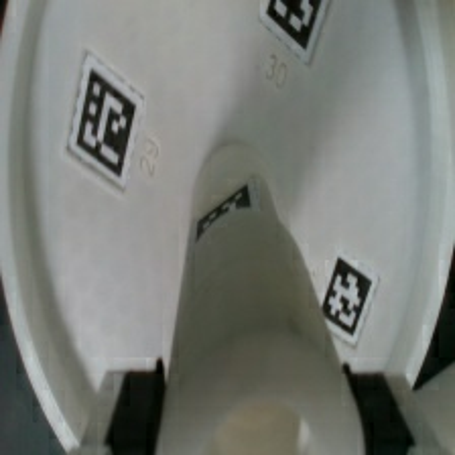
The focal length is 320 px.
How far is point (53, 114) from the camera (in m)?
0.140
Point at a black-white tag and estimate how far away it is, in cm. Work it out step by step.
Pixel: (108, 114)
Endpoints: (76, 115), (136, 126)
Span in the image = sqrt((136 - 76)^2 + (126 - 115)^2) = 61 px
True span: about 2.6 cm
Depth = focal length * true span / span in the image = 320 * 2.6 / 61 = 13.6 cm
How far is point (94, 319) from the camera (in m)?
0.159
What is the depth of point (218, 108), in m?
0.145
